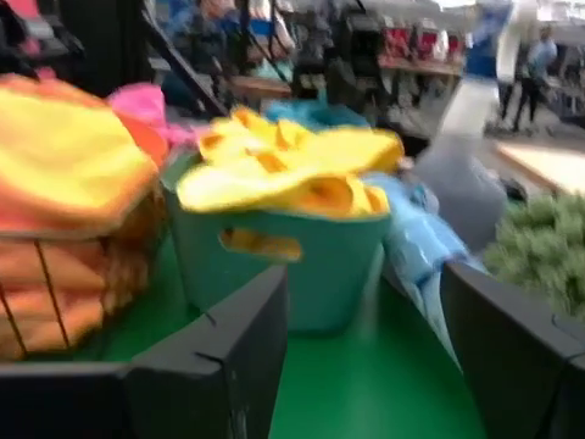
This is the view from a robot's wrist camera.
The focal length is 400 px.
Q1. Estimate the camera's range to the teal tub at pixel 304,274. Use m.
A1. 0.304

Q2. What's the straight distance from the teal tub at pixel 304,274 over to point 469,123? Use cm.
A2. 20.8

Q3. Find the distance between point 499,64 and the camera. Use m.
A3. 0.308

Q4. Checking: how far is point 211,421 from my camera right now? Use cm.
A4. 5.5

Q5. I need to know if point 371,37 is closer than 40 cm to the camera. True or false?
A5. False

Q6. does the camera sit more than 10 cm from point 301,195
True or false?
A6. True

